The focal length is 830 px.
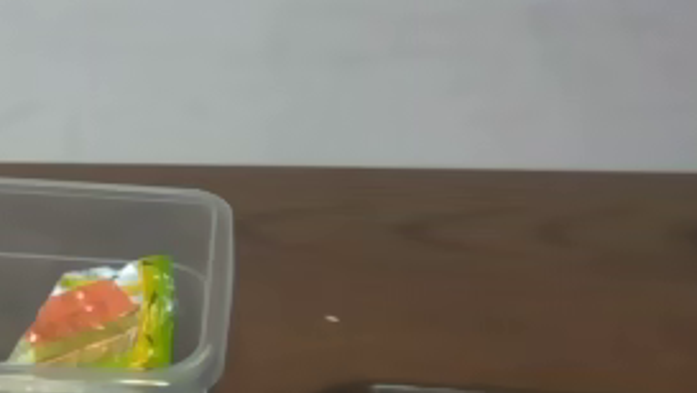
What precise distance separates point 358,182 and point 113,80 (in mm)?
189

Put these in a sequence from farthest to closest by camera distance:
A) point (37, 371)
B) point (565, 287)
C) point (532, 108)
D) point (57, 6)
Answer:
point (532, 108) → point (57, 6) → point (565, 287) → point (37, 371)

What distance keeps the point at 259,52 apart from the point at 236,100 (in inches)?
1.49

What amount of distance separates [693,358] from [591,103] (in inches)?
9.85

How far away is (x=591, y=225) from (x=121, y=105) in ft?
1.093

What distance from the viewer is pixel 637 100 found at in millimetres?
663

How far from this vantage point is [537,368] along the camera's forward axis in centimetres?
42.7

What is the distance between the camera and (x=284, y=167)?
0.629 m

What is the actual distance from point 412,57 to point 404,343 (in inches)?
9.86

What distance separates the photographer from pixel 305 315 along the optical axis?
0.447 meters

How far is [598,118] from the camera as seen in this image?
2.175 ft

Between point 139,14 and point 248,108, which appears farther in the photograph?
point 248,108

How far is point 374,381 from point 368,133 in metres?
0.287

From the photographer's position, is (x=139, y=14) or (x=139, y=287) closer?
(x=139, y=287)

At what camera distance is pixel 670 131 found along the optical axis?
26.70 inches

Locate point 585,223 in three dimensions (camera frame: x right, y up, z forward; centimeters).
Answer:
(15.6, -2.0, 59.4)

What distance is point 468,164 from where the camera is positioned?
65.7 centimetres

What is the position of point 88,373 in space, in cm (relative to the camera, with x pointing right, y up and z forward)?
(-7.4, -5.0, 22.5)

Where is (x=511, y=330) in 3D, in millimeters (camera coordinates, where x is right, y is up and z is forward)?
(85, -72, 457)

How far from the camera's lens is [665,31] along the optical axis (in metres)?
0.643

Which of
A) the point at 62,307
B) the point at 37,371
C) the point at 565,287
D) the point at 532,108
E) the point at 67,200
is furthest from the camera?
the point at 532,108

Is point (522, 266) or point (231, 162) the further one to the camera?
point (231, 162)

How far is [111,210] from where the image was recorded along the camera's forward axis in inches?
13.06
